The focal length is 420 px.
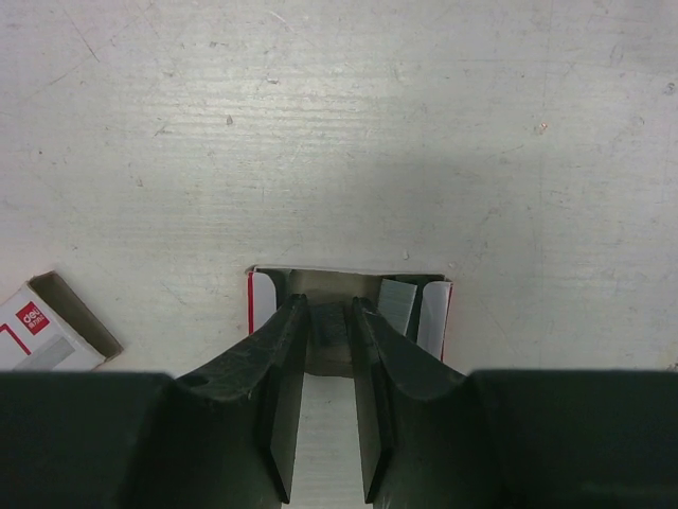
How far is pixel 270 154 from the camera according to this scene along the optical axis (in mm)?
144

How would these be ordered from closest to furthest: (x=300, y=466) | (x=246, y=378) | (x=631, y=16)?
(x=246, y=378), (x=631, y=16), (x=300, y=466)

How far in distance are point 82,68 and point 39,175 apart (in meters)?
0.041

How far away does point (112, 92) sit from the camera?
14.2 cm

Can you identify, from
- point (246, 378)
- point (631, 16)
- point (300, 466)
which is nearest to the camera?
point (246, 378)

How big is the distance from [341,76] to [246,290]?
0.082m

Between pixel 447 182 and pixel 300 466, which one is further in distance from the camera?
pixel 300 466

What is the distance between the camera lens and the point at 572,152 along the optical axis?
0.141 metres

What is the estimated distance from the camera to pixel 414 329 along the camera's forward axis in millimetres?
147

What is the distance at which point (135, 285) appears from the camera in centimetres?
15.6

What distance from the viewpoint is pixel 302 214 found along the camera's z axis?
14.8cm

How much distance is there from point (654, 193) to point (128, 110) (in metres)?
0.184

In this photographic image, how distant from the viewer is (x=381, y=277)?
0.497 ft

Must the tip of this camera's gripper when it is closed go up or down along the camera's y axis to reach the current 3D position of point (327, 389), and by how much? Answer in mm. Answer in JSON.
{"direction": "down", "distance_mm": 34}

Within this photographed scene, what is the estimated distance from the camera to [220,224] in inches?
5.91

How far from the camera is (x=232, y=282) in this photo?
0.155 metres

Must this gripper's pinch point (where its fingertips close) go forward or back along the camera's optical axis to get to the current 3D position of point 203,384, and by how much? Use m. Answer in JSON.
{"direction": "back", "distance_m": 0.078}

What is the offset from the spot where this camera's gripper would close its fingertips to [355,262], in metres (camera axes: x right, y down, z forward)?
(0.010, -0.015, 0.002)

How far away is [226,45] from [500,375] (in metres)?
0.140

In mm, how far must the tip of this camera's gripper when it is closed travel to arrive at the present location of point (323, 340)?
15

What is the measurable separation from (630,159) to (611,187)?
0.035 feet

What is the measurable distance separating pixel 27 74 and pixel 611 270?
0.217 meters

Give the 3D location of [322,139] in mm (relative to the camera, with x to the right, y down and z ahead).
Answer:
(-5, -39, 143)

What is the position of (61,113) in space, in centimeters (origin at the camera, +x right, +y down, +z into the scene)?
(-9.6, -4.9, 14.4)

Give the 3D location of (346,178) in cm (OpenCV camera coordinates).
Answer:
(0.3, -2.6, 14.5)

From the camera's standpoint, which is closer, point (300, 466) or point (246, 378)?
point (246, 378)
